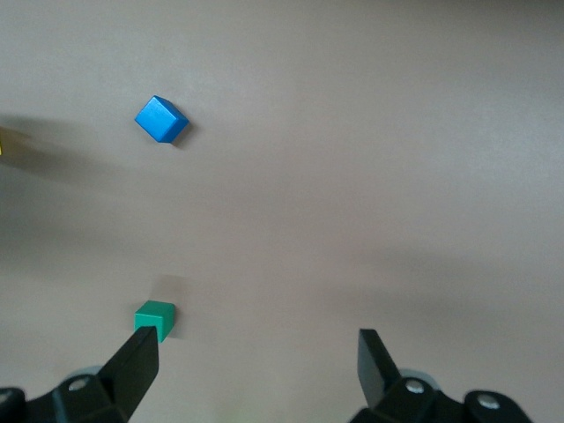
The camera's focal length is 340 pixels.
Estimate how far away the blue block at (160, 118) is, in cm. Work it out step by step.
Actual size ≈ 6.2 cm
Opposite edges: (146, 105), (177, 134)
Apparent size = √((177 - 146)² + (134 - 105)²) = 42 px
Depth = focal length · actual size / apparent size = 340 · 6.2 / 42 = 50.2 cm
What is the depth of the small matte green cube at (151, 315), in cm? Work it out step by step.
Actual size ≈ 6.5 cm
Opposite edges: (138, 309), (172, 326)
Apparent size = √((172 - 138)² + (326 - 309)²) = 38 px
Depth = focal length · actual size / apparent size = 340 · 6.5 / 38 = 58.2 cm
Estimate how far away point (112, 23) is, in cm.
52.8
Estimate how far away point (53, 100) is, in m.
0.553
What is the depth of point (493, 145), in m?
0.534
